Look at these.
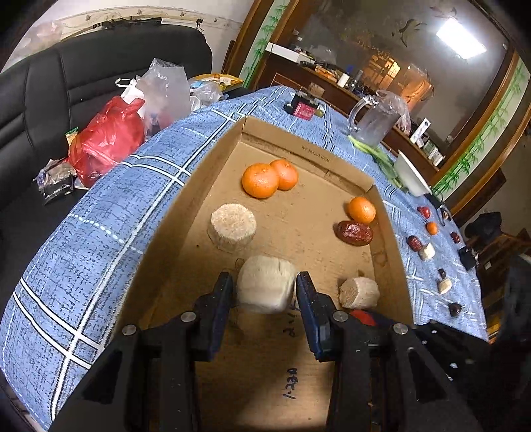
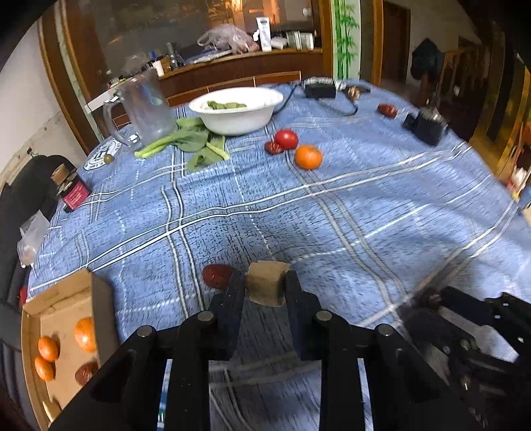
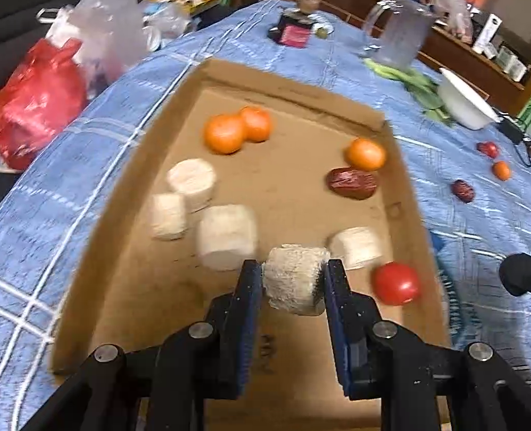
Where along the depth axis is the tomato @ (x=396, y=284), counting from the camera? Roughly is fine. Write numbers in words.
eight inches

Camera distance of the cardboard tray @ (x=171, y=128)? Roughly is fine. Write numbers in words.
nine inches

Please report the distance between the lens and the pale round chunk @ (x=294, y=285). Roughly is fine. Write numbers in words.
five inches

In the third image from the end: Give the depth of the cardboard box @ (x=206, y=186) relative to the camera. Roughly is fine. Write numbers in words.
six inches

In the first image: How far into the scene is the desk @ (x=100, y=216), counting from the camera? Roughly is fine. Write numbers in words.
four inches

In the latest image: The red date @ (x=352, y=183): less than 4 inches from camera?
no

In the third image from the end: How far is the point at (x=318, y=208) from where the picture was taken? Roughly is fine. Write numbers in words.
nine inches

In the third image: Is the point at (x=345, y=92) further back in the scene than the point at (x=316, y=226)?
yes

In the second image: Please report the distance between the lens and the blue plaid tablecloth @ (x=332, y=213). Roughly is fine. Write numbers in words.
eight inches

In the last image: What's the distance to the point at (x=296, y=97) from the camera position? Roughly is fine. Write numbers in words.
twelve inches

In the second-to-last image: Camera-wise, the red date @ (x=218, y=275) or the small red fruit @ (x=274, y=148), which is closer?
the red date

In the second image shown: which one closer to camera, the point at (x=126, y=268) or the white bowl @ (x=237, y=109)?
the point at (x=126, y=268)

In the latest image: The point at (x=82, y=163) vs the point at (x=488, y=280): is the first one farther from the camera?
no

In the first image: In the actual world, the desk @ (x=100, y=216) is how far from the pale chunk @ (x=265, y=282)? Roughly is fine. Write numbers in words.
five inches

